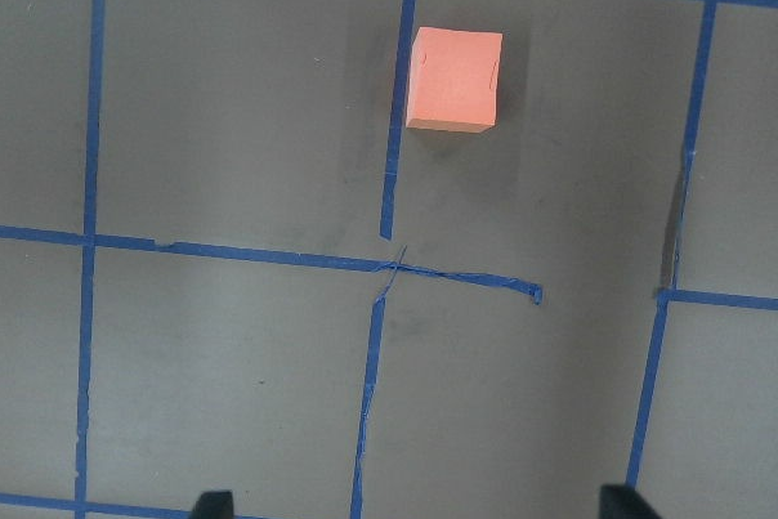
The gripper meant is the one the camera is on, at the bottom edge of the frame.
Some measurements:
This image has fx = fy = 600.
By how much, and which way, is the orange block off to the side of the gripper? 4.6 cm to the right.
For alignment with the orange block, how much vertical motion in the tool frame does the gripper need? 17.2 cm up.
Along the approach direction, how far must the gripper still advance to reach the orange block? 28.2 cm.
